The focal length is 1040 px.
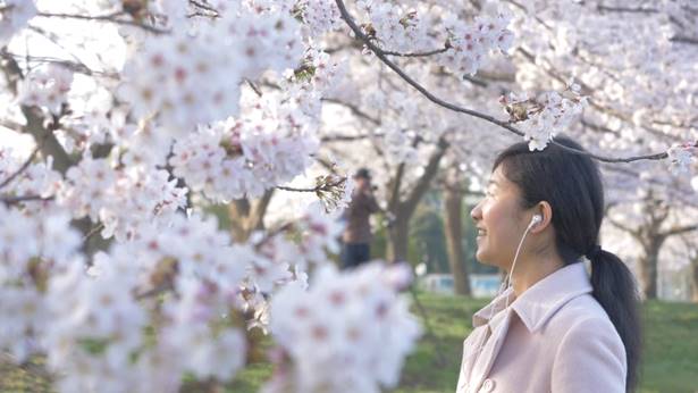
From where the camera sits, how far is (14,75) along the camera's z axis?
620 centimetres

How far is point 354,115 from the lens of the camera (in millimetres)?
13266

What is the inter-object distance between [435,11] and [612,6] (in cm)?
222

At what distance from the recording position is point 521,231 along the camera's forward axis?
8.59 feet

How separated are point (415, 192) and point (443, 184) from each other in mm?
2836

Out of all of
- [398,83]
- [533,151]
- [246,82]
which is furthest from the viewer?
[398,83]

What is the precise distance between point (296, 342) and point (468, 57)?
2.33 meters

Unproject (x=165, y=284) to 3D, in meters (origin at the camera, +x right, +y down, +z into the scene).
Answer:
(-0.22, 0.11, 1.27)

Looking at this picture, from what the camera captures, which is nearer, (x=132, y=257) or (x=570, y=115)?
(x=132, y=257)

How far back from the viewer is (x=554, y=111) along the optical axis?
2.81 m

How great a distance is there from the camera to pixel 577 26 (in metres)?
8.85

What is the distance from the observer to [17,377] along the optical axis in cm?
559

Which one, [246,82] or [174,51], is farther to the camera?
[246,82]

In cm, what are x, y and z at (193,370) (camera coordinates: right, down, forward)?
(-17, 19, 113)

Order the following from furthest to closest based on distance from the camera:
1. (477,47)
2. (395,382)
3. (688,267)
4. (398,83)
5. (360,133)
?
(688,267), (360,133), (398,83), (477,47), (395,382)

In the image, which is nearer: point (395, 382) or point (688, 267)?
point (395, 382)

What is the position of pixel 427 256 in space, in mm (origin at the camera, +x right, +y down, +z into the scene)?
(2847, 2166, 37906)

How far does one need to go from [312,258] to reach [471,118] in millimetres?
10593

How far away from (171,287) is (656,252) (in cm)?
2255

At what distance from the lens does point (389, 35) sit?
3.39 metres

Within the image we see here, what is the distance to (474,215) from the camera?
2668 millimetres

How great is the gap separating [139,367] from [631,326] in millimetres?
1701

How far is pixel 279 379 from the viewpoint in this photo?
113cm
